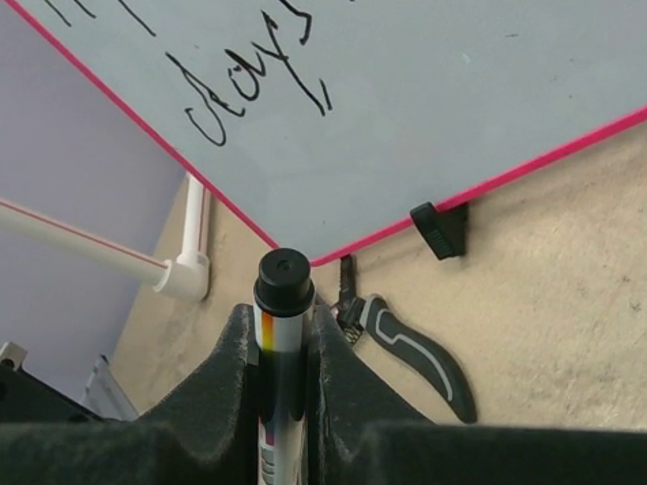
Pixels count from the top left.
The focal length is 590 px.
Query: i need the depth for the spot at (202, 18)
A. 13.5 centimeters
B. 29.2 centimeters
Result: B. 29.2 centimeters
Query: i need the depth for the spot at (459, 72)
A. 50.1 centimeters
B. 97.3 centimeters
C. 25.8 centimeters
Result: C. 25.8 centimeters
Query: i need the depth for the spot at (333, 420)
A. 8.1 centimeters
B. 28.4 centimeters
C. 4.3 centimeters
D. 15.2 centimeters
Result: A. 8.1 centimeters
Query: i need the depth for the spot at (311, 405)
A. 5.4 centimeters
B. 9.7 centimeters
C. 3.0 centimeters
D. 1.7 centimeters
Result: B. 9.7 centimeters
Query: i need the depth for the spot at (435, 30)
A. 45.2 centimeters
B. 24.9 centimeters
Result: B. 24.9 centimeters
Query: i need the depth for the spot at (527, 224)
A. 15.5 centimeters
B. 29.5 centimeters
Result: B. 29.5 centimeters
